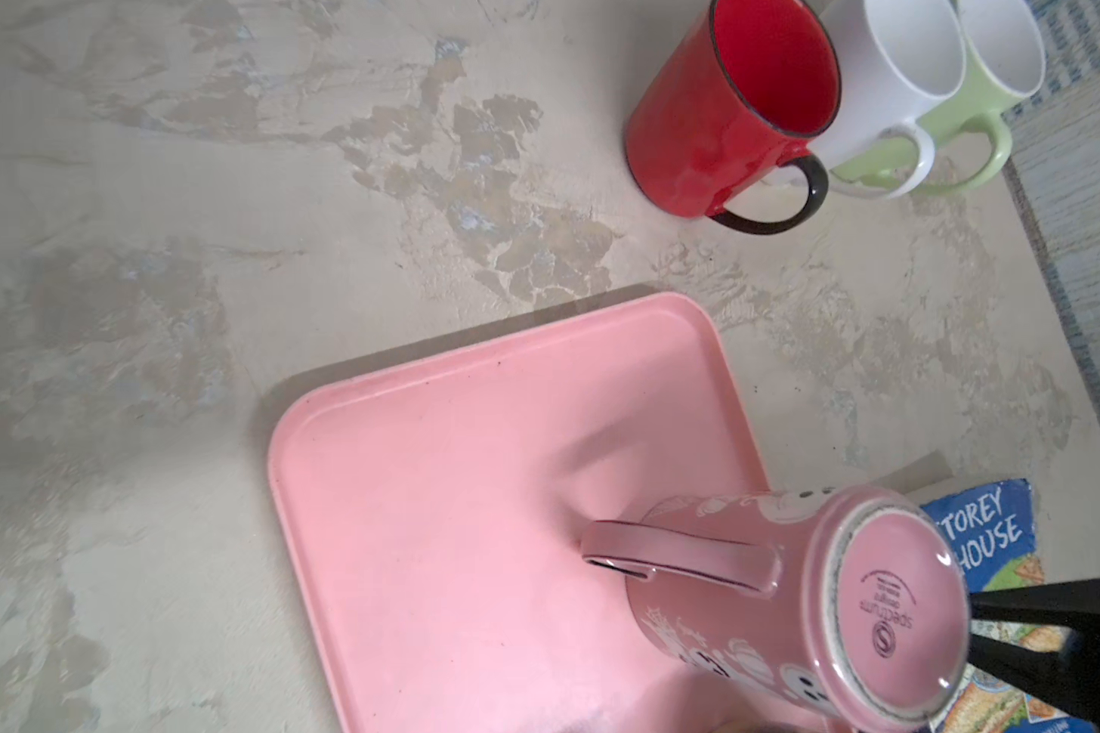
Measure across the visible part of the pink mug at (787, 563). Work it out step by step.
Physical span ≈ 8.4 cm
Edges: (742, 682), (816, 490)
Span in pixels = √((816 − 742)² + (682 − 490)²) = 206 px
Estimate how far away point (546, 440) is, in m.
0.281
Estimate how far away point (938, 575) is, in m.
0.199
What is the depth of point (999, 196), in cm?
47.1
